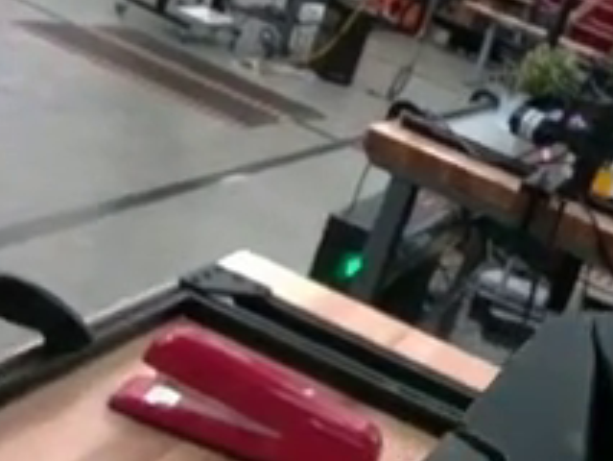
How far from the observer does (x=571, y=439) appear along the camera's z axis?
0.233 ft

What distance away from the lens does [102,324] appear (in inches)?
29.36

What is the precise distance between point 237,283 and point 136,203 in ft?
8.722

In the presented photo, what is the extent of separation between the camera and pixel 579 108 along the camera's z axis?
5.804 feet

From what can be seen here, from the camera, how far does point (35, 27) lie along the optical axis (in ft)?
17.616

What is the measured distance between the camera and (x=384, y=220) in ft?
6.684

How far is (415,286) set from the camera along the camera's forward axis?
250.5 cm

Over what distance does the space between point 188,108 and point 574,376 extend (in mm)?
4756

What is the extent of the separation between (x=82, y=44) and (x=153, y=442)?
4.893 meters

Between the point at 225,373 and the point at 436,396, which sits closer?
the point at 225,373

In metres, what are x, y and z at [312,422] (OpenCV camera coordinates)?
(0.007, 0.127, 0.640)

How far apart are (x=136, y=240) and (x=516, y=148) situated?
1.624 meters

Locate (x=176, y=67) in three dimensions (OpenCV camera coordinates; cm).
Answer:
(-68.0, -90.5, 542.2)

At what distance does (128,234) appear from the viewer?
125.88 inches

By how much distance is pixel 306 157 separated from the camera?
15.192ft

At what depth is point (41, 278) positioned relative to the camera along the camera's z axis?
2758 mm

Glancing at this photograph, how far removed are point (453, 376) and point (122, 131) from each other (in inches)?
136.99

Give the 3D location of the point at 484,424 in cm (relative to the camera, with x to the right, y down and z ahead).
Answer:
(1.5, 1.6, 7.5)

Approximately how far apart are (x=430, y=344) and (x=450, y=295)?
6.274ft
